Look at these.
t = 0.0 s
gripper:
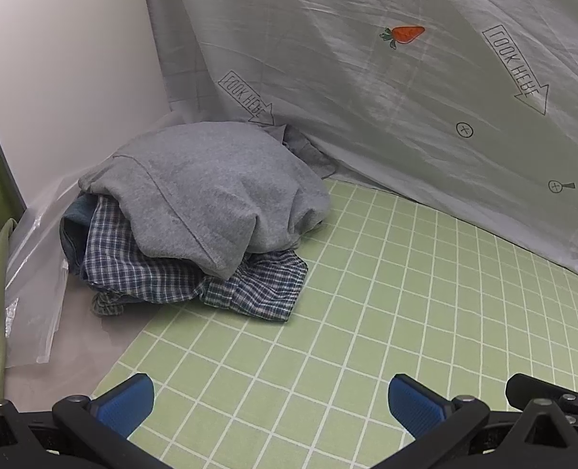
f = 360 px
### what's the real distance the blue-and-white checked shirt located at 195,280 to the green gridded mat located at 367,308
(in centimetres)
They're about 18.6 cm apart.

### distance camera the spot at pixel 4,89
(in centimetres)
Looks like 33.1 cm.

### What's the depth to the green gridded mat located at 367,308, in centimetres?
It's roughly 37.4 cm from the lens.

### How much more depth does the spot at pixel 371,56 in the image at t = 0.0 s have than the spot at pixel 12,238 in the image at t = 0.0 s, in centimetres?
By about 13.4 cm.

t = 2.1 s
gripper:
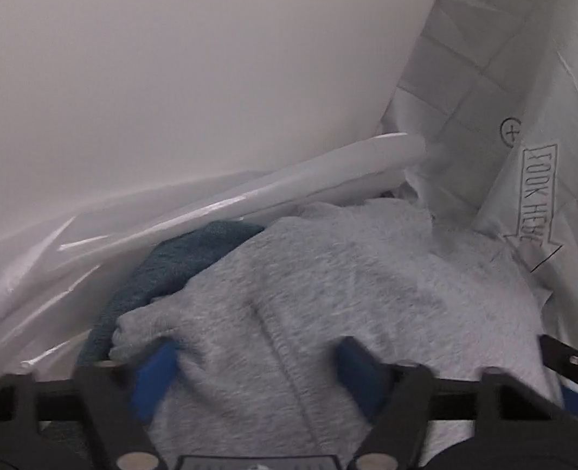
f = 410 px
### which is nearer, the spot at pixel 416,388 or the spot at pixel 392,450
The spot at pixel 392,450, I think.

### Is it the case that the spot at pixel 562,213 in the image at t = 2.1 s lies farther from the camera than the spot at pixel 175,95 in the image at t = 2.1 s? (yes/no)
Yes.

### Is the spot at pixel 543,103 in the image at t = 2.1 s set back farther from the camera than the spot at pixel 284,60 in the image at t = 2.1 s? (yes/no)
Yes.

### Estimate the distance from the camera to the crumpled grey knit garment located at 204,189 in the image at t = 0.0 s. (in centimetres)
Looks like 35.6 cm.

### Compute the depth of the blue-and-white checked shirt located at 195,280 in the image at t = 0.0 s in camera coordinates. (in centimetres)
Somewhere near 35.2 cm.

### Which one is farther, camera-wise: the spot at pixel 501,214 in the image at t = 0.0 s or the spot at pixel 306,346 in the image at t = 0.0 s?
It would be the spot at pixel 501,214 in the image at t = 0.0 s.

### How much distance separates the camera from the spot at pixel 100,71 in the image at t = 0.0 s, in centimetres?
That's 48.2 cm.

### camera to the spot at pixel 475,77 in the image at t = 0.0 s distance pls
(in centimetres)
Looks like 43.7 cm.

